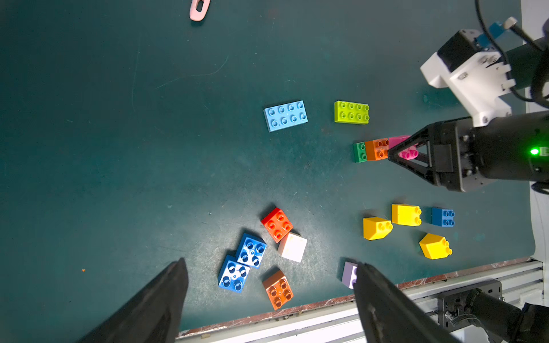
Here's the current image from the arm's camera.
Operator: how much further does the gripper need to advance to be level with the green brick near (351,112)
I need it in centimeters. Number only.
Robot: 25.7
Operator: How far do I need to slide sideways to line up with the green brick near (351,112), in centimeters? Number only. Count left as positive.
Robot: -13.2
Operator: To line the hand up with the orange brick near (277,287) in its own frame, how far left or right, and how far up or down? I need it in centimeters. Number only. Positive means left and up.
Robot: [-0.8, -17.3]
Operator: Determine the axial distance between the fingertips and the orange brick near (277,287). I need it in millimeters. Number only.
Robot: 105
